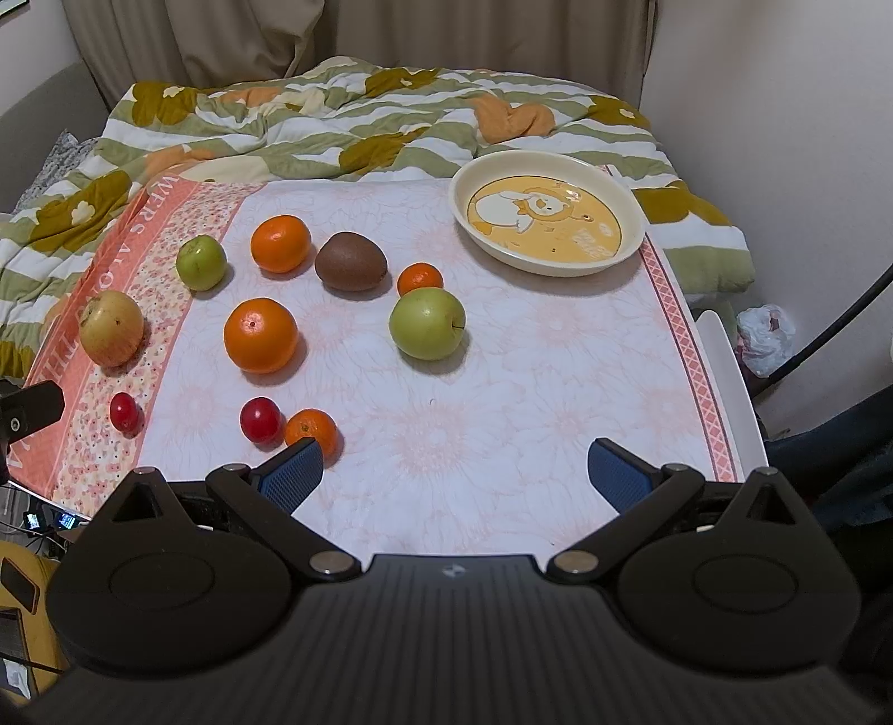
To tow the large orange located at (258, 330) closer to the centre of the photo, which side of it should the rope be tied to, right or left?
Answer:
right
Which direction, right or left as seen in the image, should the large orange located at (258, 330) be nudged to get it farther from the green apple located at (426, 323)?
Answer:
left
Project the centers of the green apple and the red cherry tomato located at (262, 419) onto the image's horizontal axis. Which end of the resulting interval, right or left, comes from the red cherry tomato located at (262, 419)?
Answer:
left
